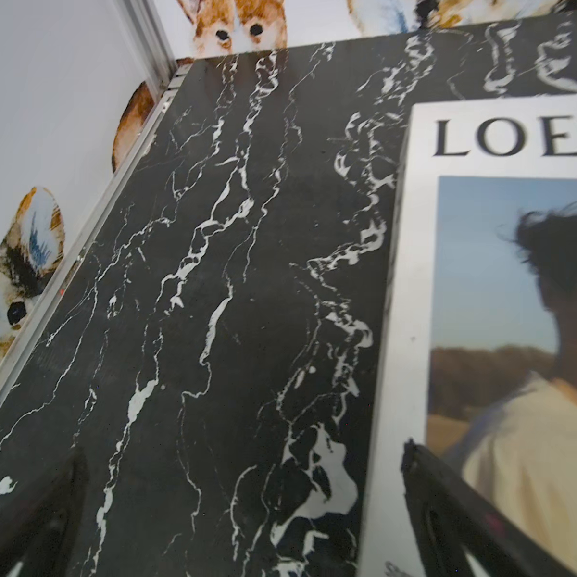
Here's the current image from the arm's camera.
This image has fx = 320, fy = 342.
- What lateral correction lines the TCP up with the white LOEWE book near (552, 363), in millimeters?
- right 123 mm
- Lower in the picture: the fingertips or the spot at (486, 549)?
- the spot at (486, 549)
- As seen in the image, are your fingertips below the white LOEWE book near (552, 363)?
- yes
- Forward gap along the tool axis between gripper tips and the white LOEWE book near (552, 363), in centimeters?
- 4.1 cm
